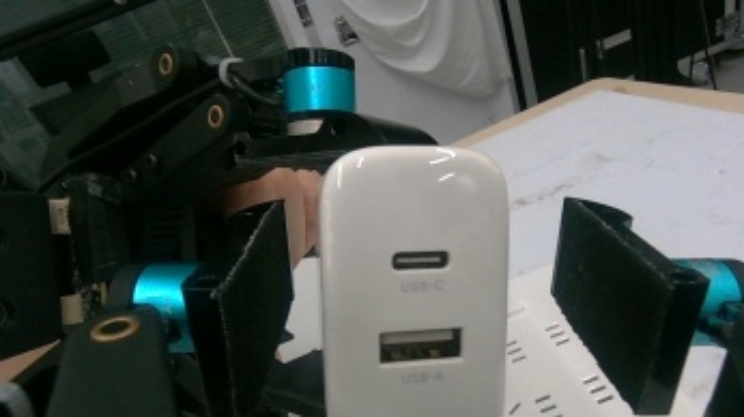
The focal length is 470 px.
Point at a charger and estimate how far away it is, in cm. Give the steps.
Location: (413, 198)
Opposite edges: (323, 305), (506, 305)
Size in pixels = 506 - 323 = 183 px
Real size ~ 2.6 cm
Depth = focal length * real size / size in pixels = 470 * 2.6 / 183 = 6.7 cm
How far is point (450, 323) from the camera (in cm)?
6.6
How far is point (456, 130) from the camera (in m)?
1.93
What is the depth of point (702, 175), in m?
0.38
